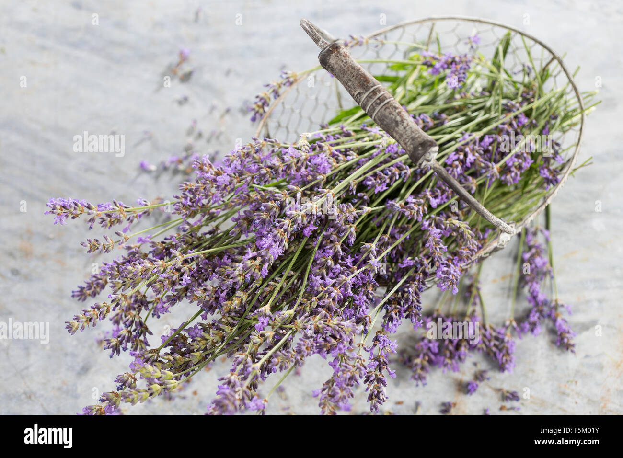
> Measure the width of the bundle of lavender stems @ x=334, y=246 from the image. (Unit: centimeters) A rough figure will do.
Something like 19 centimeters.
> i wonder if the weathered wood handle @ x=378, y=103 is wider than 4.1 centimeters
No.
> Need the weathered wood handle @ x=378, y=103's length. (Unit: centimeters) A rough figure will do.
I'd say 9 centimeters.
